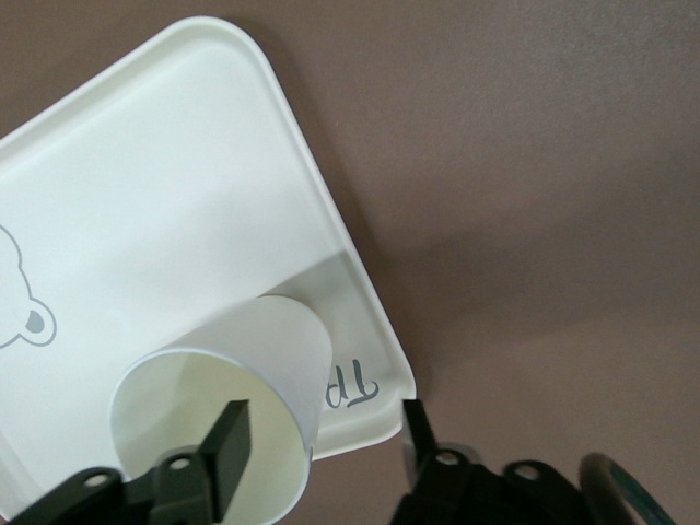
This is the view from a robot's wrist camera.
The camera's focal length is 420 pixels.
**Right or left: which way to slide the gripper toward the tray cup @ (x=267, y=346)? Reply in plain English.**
The lateral correction needed for the tray cup @ (x=267, y=346) is to the left.

